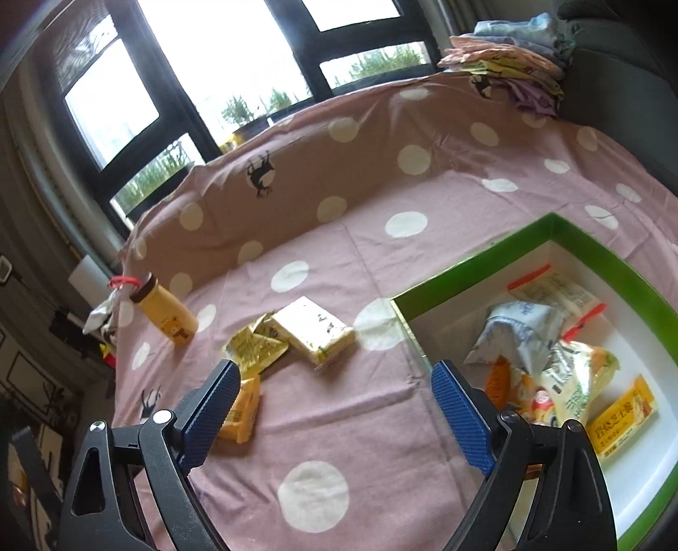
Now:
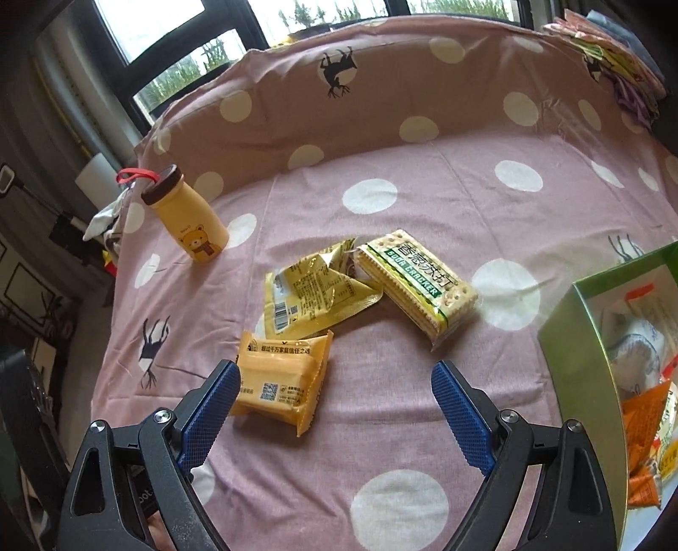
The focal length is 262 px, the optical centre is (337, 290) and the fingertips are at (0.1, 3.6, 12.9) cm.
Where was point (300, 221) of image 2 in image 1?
[243, 304]
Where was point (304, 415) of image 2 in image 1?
[241, 428]
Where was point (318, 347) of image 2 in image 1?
[248, 384]
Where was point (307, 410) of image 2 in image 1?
[244, 426]
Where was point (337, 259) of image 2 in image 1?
[260, 327]
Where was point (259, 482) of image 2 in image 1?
[221, 486]
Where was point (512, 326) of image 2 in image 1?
[386, 346]
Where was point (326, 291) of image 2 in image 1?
[254, 349]
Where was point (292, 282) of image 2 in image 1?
[235, 347]
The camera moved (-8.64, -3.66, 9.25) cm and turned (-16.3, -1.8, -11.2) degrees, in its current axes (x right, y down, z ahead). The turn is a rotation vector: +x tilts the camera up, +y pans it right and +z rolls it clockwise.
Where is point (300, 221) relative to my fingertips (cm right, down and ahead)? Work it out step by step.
Match in image 1: (243, 304)
Lens distortion: too large to triangulate
Depth by eye ≈ 31.2 cm
Right of the camera ≈ -4.5 cm
Down from the camera ≈ -8.5 cm
From the fingertips = (right, down, depth) - fingertips = (-4.5, -8.5, 31.2) - (0.1, 3.6, 12.9) = (-4.6, -12.1, 18.3) cm
Between the fingers? no
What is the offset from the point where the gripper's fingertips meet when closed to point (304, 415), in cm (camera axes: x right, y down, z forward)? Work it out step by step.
Match in image 1: (241, 428)
Lens distortion: too large to triangulate
Depth by eye ≈ 16.8 cm
Right of the camera ≈ -2.3 cm
Down from the camera ≈ 8.8 cm
From the fingertips = (right, down, depth) - fingertips = (-2.3, 8.8, 16.8) - (0.1, 3.6, 12.9) = (-2.4, 5.2, 3.9) cm
Between the fingers? no
